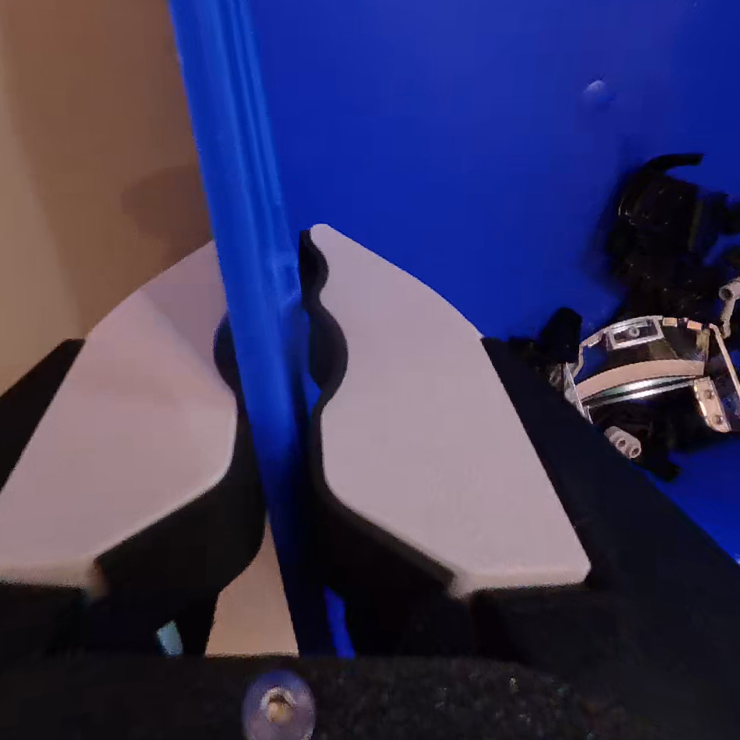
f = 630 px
| dist the surface at (417, 615) to the blue bin at pixel (553, 19) | 16.8 centimetres |
| true distance the surface at (48, 604) to the surface at (534, 445) | 5.7 centimetres |
| the surface at (736, 524) observed depth | 22.4 centimetres |
| straight-line distance the surface at (424, 380) to the surface at (267, 5) | 11.8 centimetres |
| distance from camera to the blue bin at pixel (553, 19) | 17.1 centimetres |
| the surface at (48, 604) depth estimate | 6.0 centimetres |
| measured depth of the surface at (534, 445) | 8.3 centimetres |
